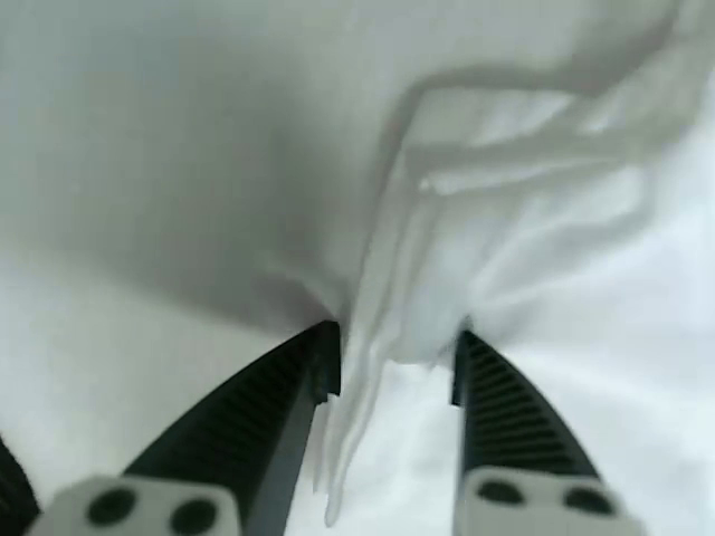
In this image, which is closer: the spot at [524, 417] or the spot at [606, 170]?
the spot at [524, 417]
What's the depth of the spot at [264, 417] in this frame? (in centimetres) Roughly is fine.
roughly 10 cm
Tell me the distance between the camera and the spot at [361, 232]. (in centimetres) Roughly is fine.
roughly 13 cm
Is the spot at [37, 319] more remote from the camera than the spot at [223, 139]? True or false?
true
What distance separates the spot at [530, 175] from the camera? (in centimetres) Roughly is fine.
roughly 12 cm
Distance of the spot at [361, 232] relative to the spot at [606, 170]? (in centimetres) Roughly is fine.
roughly 6 cm
